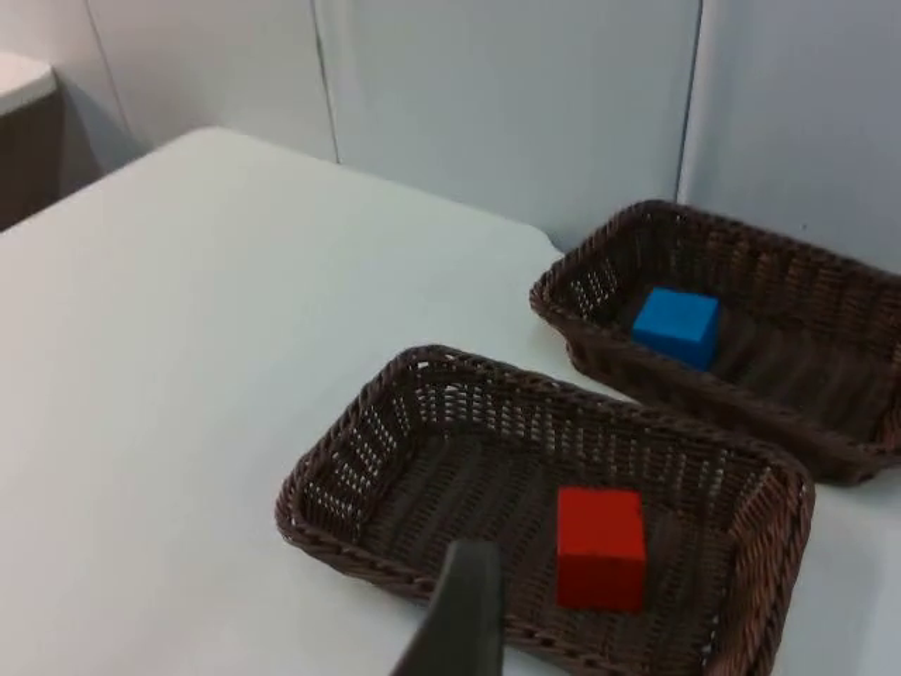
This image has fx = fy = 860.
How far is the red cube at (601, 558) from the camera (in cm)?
49.8
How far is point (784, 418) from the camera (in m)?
0.547
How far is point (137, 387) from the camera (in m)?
0.702
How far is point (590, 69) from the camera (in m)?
0.715
